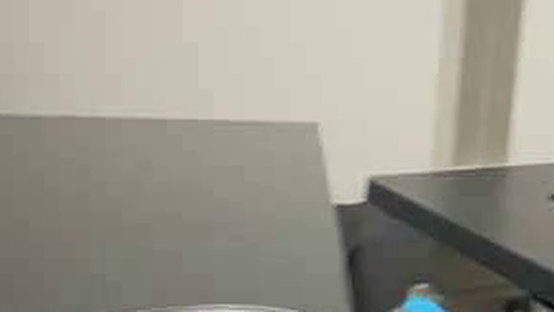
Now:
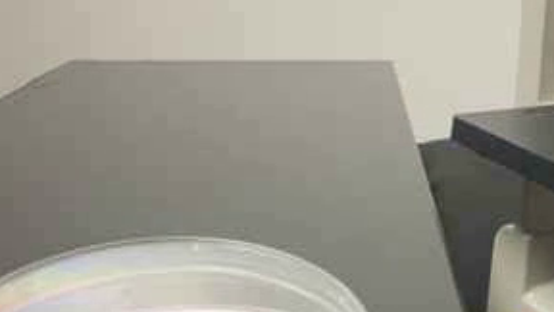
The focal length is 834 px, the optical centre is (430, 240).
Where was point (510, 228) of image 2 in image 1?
[423, 287]
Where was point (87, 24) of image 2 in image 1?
[9, 76]
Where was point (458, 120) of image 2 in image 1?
[373, 182]
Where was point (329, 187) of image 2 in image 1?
[241, 243]
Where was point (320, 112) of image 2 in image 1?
[238, 170]
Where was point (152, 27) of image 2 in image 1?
[77, 82]
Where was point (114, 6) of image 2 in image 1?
[38, 60]
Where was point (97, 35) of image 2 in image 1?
[18, 88]
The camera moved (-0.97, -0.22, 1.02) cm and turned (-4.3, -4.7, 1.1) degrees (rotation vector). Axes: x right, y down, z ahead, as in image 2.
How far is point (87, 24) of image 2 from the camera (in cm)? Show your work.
Match in image 1: (9, 76)
Lens distortion: too large to triangulate
Estimated depth ≈ 103.6 cm
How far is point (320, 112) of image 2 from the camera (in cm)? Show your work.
Match in image 1: (238, 170)
Lens distortion: small
With the camera's turn undone = (238, 170) rotated by (4.3, 4.7, -1.1) degrees = (306, 111)
Parallax in x = 306 - 320 = -14 px
Pixels from centre = 306 - 430 = -124 px
Depth = (focal length * move right - pixels from centre * move ahead) / parallax = (834 * (-0.97) - (-124) * 1.02) / (-14) = (-808.98 - (-126.48)) / (-14) = -682.5 / (-14) = 48.8 cm
